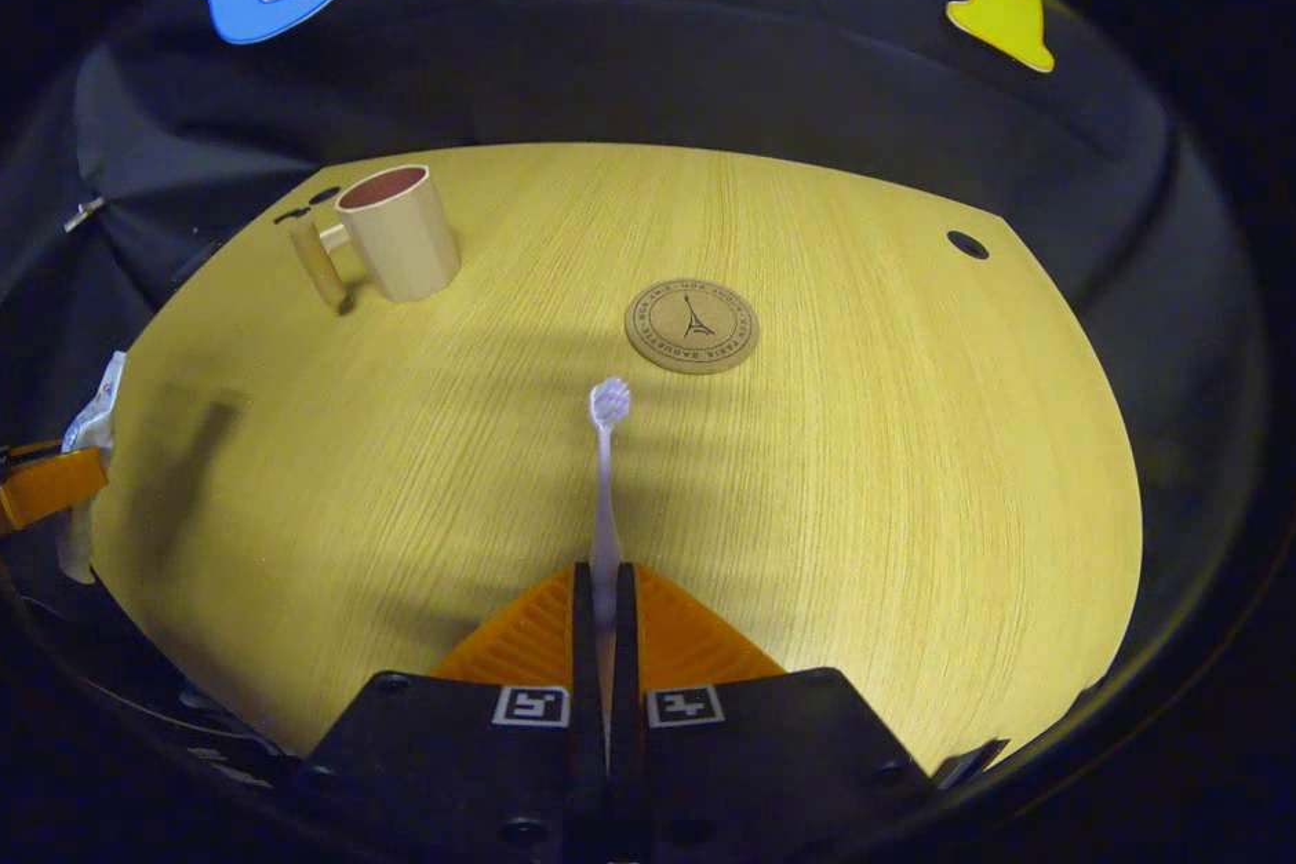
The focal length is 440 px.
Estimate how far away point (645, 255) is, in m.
0.359
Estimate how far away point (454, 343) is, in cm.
31.3
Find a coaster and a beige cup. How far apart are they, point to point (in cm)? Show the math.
Coaster: pixel (691, 317), depth ≈ 30.7 cm
Beige cup: pixel (392, 225), depth ≈ 28.1 cm
Gap in the image plane ≈ 22.8 cm
Depth gap = 30.7 − 28.1 = 2.6 cm
Total distance = √(gap in the image plane² + depth gap²) = √(22.8² + 2.6²) = 22.9 cm
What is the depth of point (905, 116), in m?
0.323
